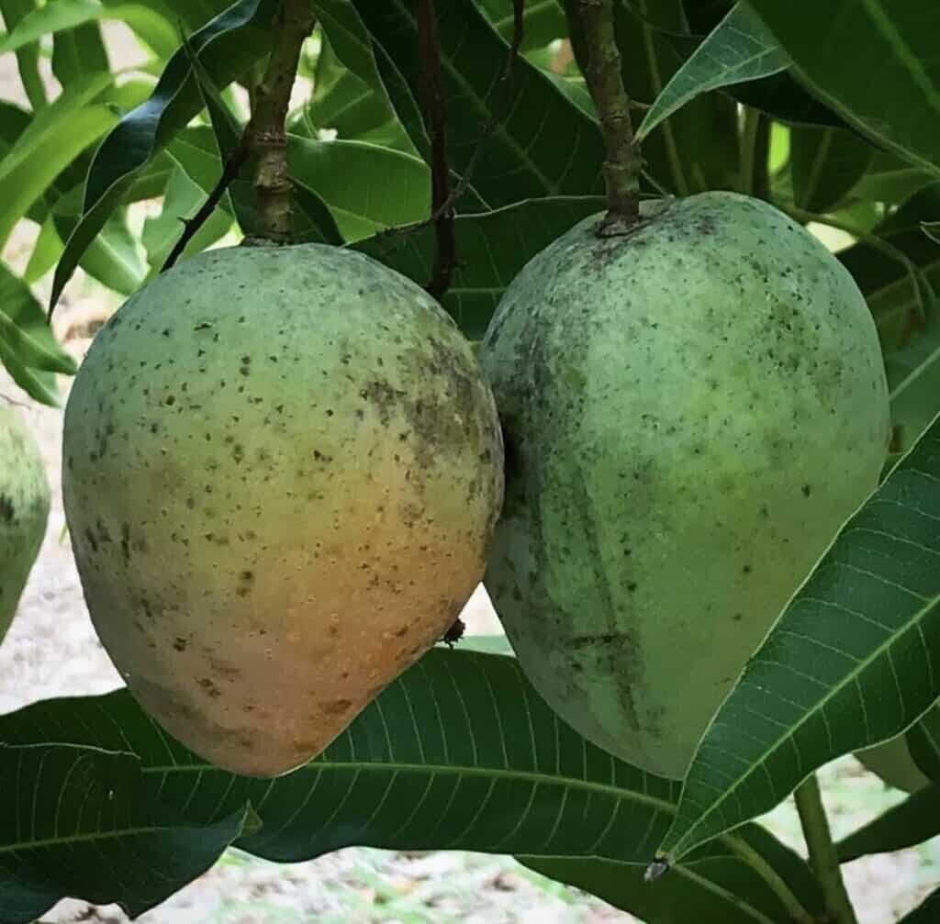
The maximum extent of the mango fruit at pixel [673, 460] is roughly 11 centimeters.
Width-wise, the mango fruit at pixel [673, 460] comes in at 7 centimeters.
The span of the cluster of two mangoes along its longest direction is 16 centimeters.
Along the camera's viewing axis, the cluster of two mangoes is 40 centimeters out.
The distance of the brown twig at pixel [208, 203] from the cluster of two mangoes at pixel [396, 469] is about 9 centimeters.
